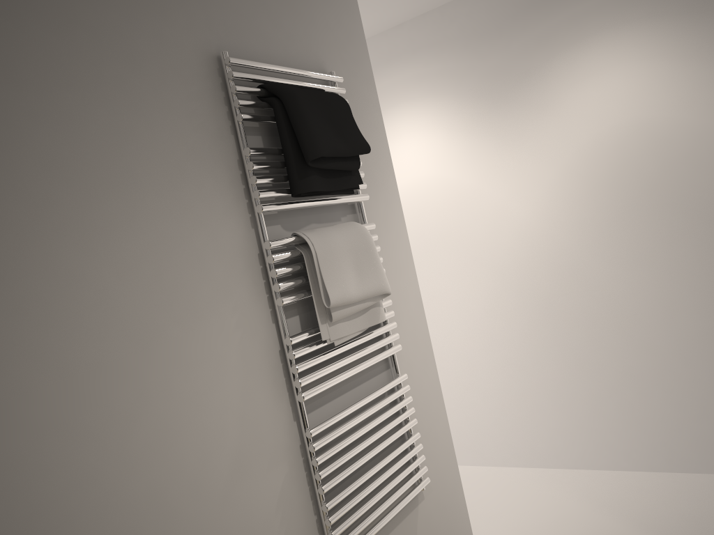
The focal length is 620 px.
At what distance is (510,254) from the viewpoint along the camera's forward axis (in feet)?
10.7

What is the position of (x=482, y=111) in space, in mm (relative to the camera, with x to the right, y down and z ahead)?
(660, -715, 3242)

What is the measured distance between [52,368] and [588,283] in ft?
8.54

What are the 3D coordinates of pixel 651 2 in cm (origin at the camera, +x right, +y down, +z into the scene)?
(131, -109, 275)

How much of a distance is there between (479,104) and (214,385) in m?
2.39

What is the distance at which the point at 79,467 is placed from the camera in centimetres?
105

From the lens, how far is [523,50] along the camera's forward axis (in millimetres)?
3086

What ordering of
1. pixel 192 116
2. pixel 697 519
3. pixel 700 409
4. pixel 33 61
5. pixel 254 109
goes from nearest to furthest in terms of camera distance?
1. pixel 33 61
2. pixel 192 116
3. pixel 254 109
4. pixel 697 519
5. pixel 700 409

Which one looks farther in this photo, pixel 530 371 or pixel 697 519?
pixel 530 371

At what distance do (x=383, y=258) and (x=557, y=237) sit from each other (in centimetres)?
149

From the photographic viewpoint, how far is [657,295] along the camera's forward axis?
2884mm

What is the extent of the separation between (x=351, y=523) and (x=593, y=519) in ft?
5.34

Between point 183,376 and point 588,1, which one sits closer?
point 183,376

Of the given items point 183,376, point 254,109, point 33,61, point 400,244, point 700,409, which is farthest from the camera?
point 700,409

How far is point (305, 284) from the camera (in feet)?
5.12

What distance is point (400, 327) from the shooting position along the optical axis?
6.41ft

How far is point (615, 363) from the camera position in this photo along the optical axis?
303 cm

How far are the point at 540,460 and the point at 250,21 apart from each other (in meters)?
2.73

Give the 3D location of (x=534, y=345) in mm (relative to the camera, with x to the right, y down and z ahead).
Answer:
(932, 515, 3246)

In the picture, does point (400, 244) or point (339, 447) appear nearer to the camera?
point (339, 447)

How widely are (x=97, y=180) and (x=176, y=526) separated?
681mm

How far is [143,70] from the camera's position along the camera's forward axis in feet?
4.30

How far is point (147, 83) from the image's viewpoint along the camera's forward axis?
4.31 feet
